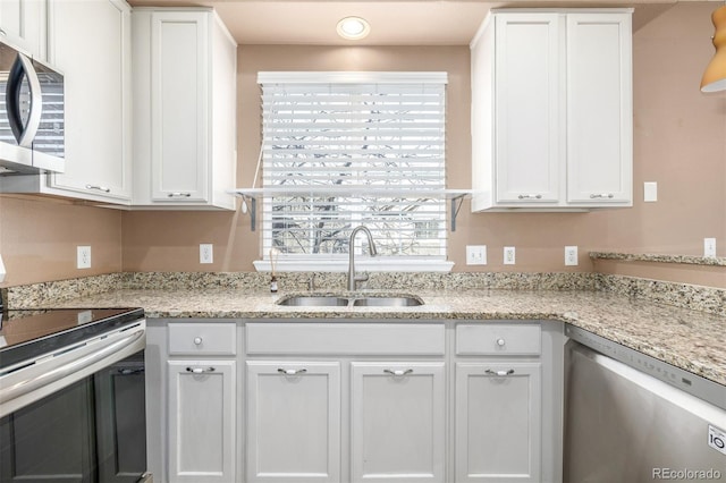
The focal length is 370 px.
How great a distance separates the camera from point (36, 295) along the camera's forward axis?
166 cm

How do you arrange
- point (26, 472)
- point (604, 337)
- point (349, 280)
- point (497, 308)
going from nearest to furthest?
point (26, 472) → point (604, 337) → point (497, 308) → point (349, 280)

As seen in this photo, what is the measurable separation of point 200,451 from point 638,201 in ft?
8.89

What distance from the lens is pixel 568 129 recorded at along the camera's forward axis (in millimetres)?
1919

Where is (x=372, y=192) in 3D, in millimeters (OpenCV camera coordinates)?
(54, -278, 2090)

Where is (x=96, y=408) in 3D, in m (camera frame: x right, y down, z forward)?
(-0.90, 0.57, 1.25)

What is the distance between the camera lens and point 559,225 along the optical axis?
7.50 ft

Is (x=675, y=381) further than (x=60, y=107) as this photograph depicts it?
No

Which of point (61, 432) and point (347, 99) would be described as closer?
point (61, 432)

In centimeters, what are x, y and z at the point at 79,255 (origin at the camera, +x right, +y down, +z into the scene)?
(-148, 7, 195)

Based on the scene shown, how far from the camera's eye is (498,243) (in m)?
2.30

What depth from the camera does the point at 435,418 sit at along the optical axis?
5.34 feet

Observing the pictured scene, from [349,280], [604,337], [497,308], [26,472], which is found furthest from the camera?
[349,280]

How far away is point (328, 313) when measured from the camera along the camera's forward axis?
162cm

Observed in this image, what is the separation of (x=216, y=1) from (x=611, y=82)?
2070mm

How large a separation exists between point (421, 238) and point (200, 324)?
1341 mm

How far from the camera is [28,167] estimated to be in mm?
1284

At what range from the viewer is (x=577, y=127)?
1920 millimetres

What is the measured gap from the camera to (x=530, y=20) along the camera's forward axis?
6.29 ft

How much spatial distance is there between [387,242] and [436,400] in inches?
39.4

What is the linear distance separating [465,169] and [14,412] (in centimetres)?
223

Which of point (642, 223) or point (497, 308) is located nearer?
point (497, 308)

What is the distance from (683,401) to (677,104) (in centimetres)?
199
